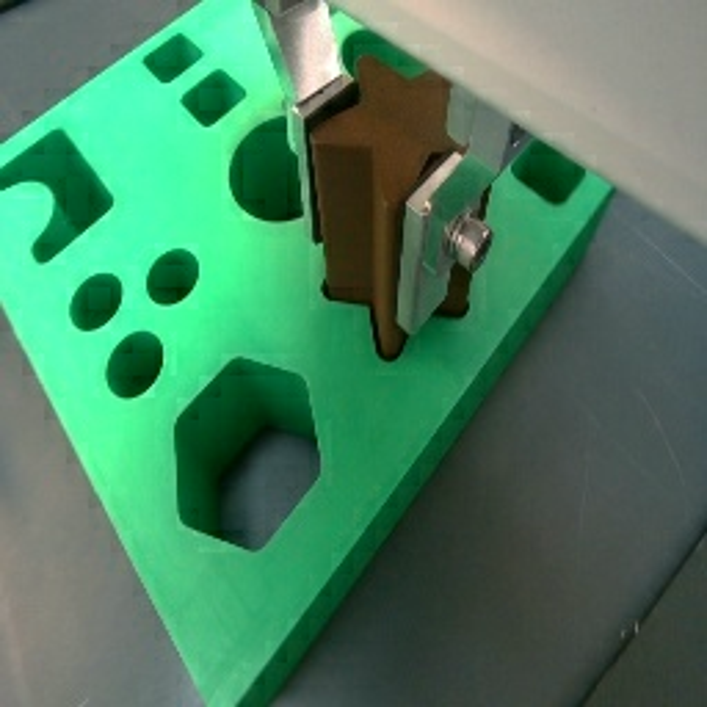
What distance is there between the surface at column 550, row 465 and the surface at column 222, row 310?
6 inches.

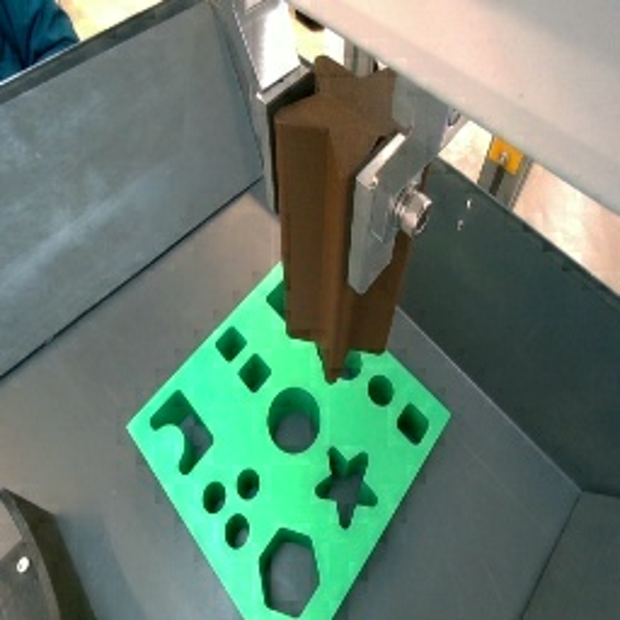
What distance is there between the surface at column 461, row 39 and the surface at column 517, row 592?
16 inches.

